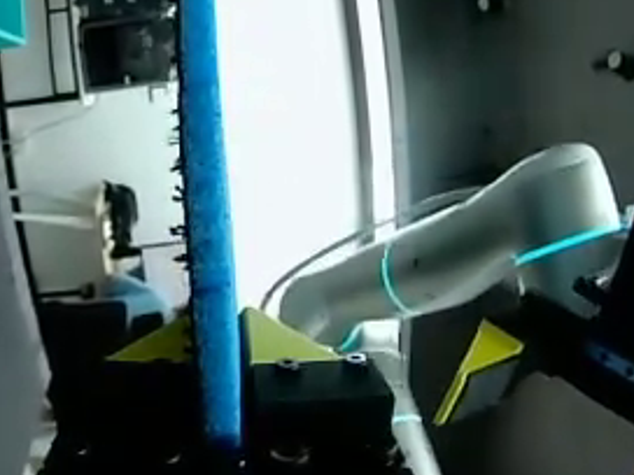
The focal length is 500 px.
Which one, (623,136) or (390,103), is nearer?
(623,136)

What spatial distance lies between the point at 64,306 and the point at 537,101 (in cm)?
285.5

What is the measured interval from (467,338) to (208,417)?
13.122 ft

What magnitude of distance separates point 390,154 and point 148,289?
5.634 feet

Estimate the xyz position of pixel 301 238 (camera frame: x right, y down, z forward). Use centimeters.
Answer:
(-10.5, 0.9, 345.5)

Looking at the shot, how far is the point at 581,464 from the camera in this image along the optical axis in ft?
8.977

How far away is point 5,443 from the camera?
0.604 metres

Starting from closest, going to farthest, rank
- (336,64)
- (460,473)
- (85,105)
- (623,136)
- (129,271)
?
(623,136) → (85,105) → (129,271) → (336,64) → (460,473)

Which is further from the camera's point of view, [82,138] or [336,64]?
[336,64]

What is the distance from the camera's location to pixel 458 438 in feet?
12.877

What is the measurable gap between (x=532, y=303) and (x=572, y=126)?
273.4 centimetres

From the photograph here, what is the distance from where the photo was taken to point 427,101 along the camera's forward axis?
3161mm

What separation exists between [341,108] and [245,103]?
2.244 ft

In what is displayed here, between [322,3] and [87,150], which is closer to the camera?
[87,150]

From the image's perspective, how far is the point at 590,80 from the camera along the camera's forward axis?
2.287 metres

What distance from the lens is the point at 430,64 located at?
10.154 feet

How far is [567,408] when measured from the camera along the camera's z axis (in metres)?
2.891

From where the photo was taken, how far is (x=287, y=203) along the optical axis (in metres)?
3.350

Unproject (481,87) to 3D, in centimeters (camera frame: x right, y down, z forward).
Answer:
(118.1, -98.7, 321.8)

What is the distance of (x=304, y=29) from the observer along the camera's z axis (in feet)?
10.091

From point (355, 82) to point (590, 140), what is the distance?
166.4 centimetres

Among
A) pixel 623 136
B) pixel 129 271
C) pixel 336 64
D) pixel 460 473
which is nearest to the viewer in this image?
pixel 623 136

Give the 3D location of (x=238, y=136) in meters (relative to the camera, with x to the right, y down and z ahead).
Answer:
(-0.502, -0.651, 3.100)
